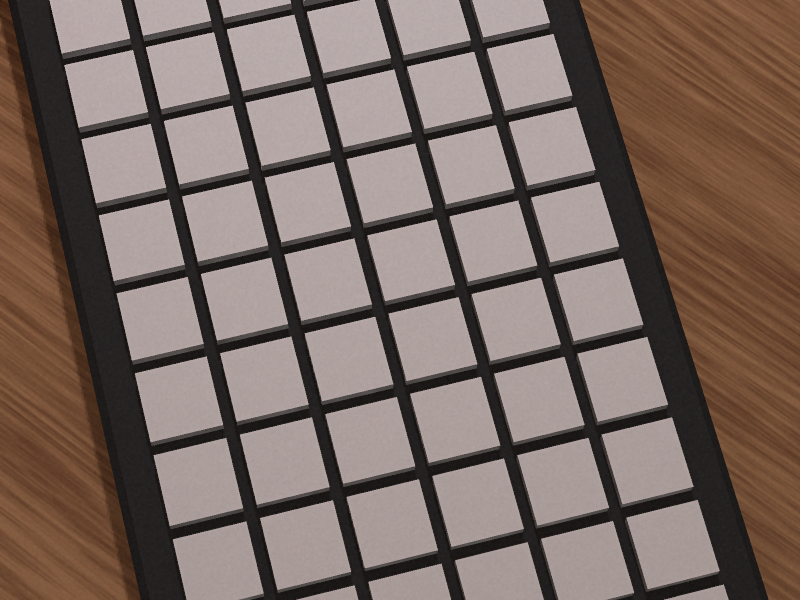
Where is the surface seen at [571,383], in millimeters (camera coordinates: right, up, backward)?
(37, -18, -476)

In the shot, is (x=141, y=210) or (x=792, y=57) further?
(x=792, y=57)

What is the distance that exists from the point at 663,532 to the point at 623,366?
1.49 inches

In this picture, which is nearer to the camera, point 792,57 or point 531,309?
point 531,309

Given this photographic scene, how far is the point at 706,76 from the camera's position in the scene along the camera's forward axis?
0.520 metres

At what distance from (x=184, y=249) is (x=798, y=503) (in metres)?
0.148

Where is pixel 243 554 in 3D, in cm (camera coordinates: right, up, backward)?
(-3.3, -5.4, -46.2)

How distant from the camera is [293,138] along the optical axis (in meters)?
0.493

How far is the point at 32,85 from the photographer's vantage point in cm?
50.0

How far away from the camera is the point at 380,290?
0.485 m

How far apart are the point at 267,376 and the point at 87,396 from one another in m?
0.044

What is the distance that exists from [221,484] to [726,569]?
0.110m

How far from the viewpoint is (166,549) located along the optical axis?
465mm

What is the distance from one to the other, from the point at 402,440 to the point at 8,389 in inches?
3.59

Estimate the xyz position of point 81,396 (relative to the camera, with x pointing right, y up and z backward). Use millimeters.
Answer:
(-72, -22, -490)

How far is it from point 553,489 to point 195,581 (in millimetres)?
79

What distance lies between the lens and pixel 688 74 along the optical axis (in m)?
0.520

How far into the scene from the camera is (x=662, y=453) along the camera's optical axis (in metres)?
0.471

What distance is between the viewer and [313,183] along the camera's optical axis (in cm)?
49.0

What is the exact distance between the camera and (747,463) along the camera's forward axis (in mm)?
489

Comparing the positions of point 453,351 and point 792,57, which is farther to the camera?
point 792,57
